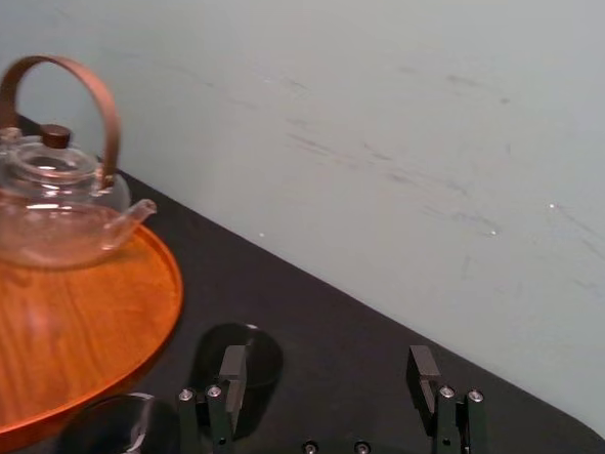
What margin of depth does the point at 230,258 have over the point at 182,357, in inches? Answer in a sentence. The point at 230,258 sits 7 in further back.
Compute the depth of the point at 260,153 in camera coordinates. I need it in inches. Tell me briefly. 21 in, roughly.
Is the point at 52,152 located more distant from the camera compared to the point at 348,307? Return a boolean. false
Say the depth of the point at 295,182. I need it in inches. Answer in a sentence. It's roughly 21 in from the lens.
Estimate depth: the point at 193,50. I need it in inches. Tell me briefly. 22 in, roughly.
dist the point at 52,152 to the point at 295,182, in inches? Tell me briefly. 11 in
